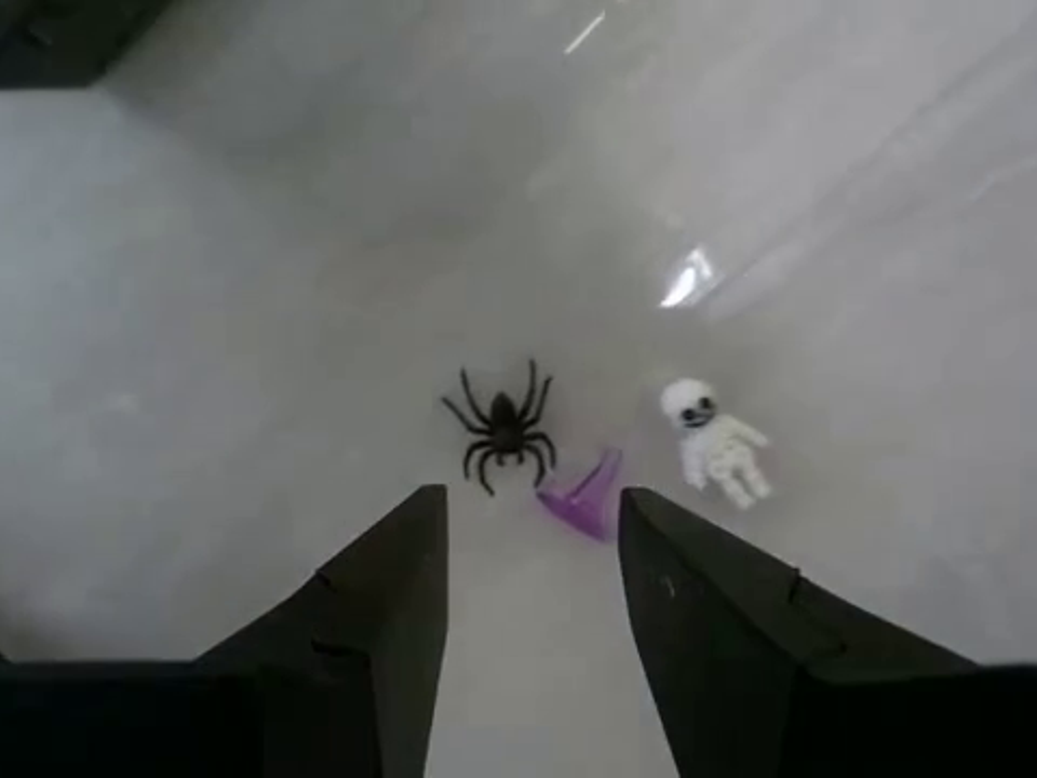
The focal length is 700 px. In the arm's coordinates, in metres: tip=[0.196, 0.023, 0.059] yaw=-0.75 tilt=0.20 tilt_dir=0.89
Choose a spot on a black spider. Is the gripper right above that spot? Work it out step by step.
Black spider: at (502, 424)
Spot straight below the gripper: (517, 430)
Error right in the picture ~ -0.004 m
Error up in the picture ~ 0.002 m
Picture right, in the arm's axes = (cos(yaw), sin(yaw)) = (cos(-0.75), sin(-0.75)) = (0.732, -0.682)
Picture up, in the arm's axes = (-sin(yaw), cos(yaw)) = (0.682, 0.732)
Move = error right * picture right + error up * picture up = -0.004 * (0.732, -0.682) + 0.002 * (0.682, 0.732) = (-0.002, 0.004) m
Goal = tip + move = (0.196, 0.023) + (-0.002, 0.004) = (0.194, 0.027) m
Length of the move = sqrt((-0.002)**2 + 0.004**2) = 0.004 m
Lined up (within 0.02 m)? 0.004 < 0.02, so yes
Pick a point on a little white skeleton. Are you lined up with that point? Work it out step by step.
Little white skeleton: at (714, 439)
Spot straight below the gripper: (517, 430)
Error right in the picture ~ 0.047 m
Error up in the picture ~ 0.000 m
Picture right, in the arm's axes = (cos(yaw), sin(yaw)) = (cos(-0.75), sin(-0.75)) = (0.732, -0.682)
Picture up, in the arm's axes = (-sin(yaw), cos(yaw)) = (0.682, 0.732)
Move = error right * picture right + error up * picture up = 0.047 * (0.732, -0.682) + 0.000 * (0.682, 0.732) = (0.034, -0.032) m
Goal = tip + move = (0.196, 0.023) + (0.034, -0.032) = (0.230, -0.009) m
Length of the move = sqrt(0.034**2 + (-0.032)**2) = 0.047 m
Lined up (within 0.02 m)? 0.047 >= 0.02, so no
